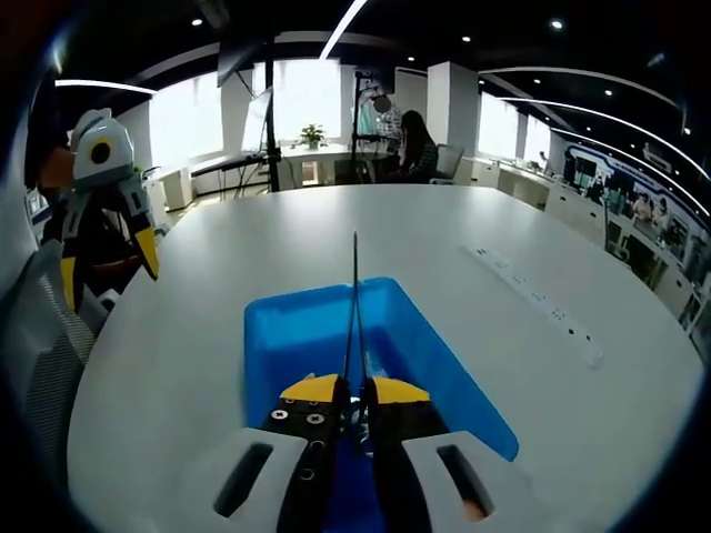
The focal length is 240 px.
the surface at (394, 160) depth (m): 2.12
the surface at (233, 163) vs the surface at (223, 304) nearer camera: surface at (223, 304)
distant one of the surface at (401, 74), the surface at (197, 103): surface at (401, 74)
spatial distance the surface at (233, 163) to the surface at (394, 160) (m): 1.83
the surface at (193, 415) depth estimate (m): 0.12
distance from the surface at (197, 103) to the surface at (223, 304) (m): 4.66
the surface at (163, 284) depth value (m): 0.26
